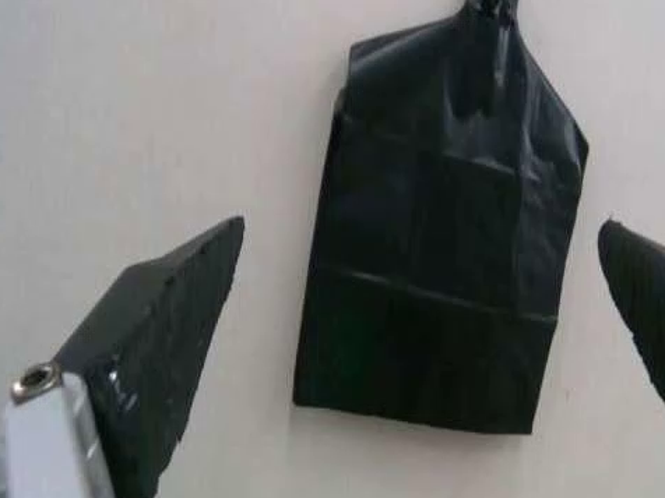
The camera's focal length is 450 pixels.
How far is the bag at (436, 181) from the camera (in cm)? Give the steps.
Actual size: about 30.9 cm
Opposite edges: (326, 163), (576, 205)
Apparent size = sqrt((576 - 326)^2 + (205 - 163)^2) = 254 px
Depth = focal length * actual size / apparent size = 450 * 30.9 / 254 = 54.7 cm
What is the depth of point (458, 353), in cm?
54.4
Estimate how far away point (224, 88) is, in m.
0.47
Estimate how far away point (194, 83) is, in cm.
46.8
